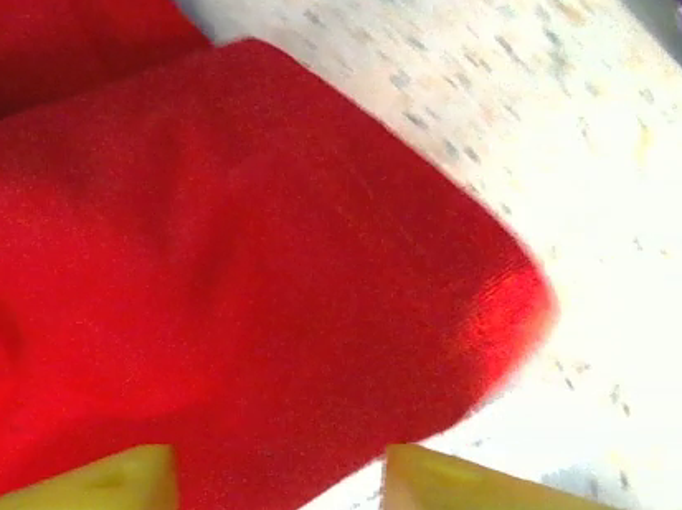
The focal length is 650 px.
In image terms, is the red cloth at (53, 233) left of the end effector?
yes

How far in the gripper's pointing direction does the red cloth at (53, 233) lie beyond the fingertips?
76 mm

